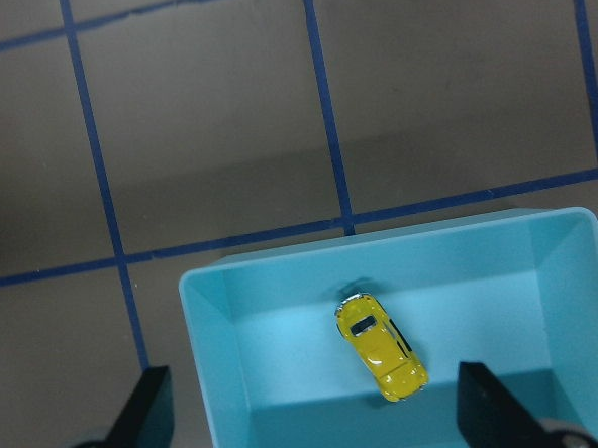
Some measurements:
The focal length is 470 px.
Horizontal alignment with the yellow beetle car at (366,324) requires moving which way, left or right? Right.
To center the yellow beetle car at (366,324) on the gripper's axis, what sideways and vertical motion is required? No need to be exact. 7 cm right and 7 cm down.
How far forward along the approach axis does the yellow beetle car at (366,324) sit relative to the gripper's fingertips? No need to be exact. 26 cm.
